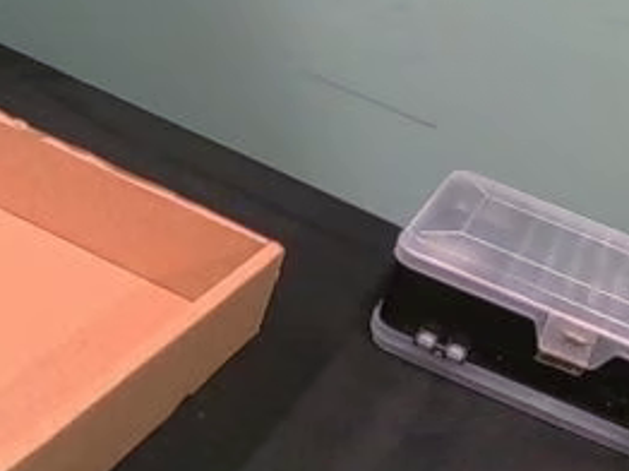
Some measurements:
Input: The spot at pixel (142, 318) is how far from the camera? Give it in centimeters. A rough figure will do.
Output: 36 cm
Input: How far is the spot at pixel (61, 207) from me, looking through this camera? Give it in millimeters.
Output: 389 mm
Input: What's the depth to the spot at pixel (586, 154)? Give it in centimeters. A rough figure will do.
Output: 69 cm
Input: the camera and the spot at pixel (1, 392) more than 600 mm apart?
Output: Nope
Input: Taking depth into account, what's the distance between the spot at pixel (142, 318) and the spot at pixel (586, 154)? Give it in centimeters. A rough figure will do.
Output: 43 cm
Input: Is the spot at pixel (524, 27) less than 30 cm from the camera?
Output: Nope
